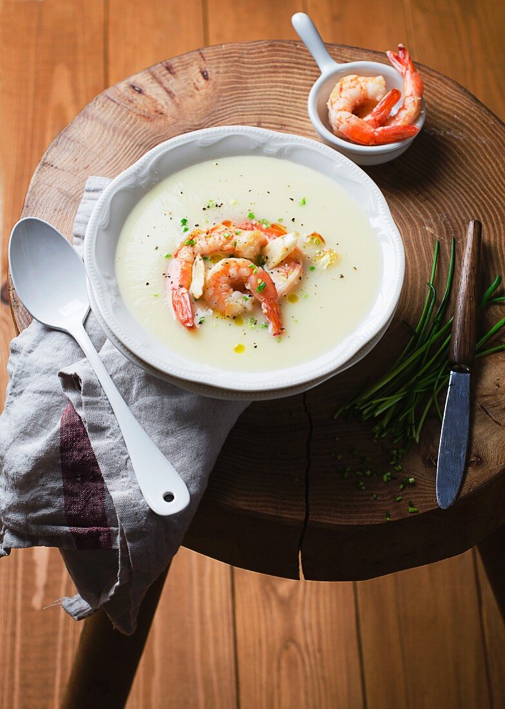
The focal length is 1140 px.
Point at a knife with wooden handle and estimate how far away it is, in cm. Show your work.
Position in the image: (460, 374)
Endpoints: (445, 508), (475, 219)
Size in pixels = √((475 − 445)² + (508 − 219)²) = 291 px
Actual size ≈ 19.3 cm
Distance = focal length × actual size ÷ size in pixels = 1140 × 19.3 ÷ 291 = 75.6 cm
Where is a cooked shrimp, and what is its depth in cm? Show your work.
Position in the image: (206, 247)
Endpoints: (171, 296), (255, 228)
Size in pixels = √((255 − 171)² + (296 − 228)²) = 108 px
Actual size ≈ 7.1 cm
Distance = focal length × actual size ÷ size in pixels = 1140 × 7.1 ÷ 108 = 74.9 cm
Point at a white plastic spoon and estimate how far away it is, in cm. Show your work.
Position in the image: (68, 312)
Endpoints: (19, 221), (175, 512)
Size in pixels = √((175 − 19)² + (512 − 221)²) = 330 px
Actual size ≈ 22.5 cm
Distance = focal length × actual size ÷ size in pixels = 1140 × 22.5 ÷ 330 = 77.7 cm
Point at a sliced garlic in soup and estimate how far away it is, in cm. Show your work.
Position in the image: (198, 277)
Endpoints: (197, 300), (199, 254)
Size in pixels = √((199 − 197)² + (300 − 254)²) = 46 px
Actual size ≈ 3.0 cm
Distance = focal length × actual size ÷ size in pixels = 1140 × 3.0 ÷ 46 = 74.3 cm
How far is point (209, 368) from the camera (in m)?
0.719
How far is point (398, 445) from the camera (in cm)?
75.6
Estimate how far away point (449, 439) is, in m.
0.746
